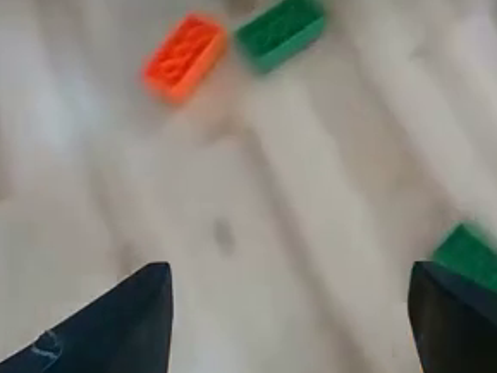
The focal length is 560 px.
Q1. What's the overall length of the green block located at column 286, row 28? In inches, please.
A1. ~2.6 inches.

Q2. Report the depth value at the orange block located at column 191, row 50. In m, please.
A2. ~0.409 metres.

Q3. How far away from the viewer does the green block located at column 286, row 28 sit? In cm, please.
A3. ~41.0 centimetres.

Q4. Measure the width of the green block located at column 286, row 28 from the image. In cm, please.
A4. ~3.8 centimetres.

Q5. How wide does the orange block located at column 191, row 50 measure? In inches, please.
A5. ~1.5 inches.

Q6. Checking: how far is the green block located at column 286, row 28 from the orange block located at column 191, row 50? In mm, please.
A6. ~71 millimetres.

